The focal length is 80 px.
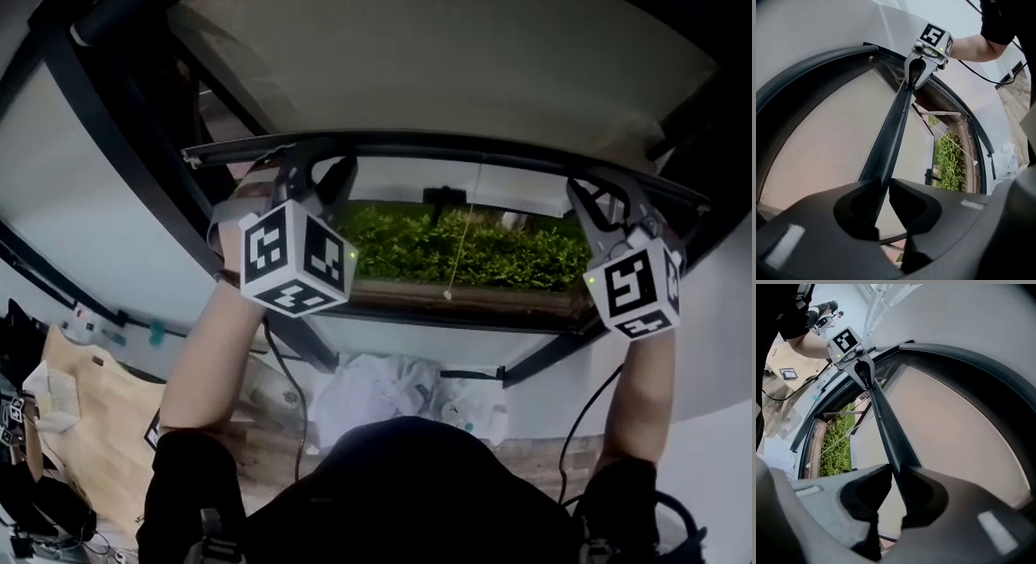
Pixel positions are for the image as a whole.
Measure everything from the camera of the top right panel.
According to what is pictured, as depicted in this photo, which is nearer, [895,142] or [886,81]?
[895,142]

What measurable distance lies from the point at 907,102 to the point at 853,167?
9.64 inches

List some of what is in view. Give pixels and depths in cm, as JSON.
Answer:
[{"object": "bar", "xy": [892, 130], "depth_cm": 13.4}]

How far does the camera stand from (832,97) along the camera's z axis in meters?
0.219

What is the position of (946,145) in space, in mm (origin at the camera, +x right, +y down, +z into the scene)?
(2590, 294, 3977)

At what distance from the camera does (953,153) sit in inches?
148.30

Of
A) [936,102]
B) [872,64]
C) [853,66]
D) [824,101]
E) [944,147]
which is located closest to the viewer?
[824,101]

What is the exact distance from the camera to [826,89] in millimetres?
177

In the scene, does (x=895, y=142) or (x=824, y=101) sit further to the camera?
(x=824, y=101)

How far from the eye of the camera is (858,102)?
297 mm

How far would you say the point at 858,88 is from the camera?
30.4 centimetres

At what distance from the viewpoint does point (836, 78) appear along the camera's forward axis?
19.1 centimetres

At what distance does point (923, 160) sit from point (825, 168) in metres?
0.570

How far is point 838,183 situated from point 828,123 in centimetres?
18.7

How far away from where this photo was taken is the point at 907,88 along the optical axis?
0.222m

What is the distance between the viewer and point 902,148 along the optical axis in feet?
1.431

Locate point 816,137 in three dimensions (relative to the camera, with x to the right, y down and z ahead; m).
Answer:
(-0.221, -0.006, 0.169)

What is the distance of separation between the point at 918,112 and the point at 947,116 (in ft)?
0.848
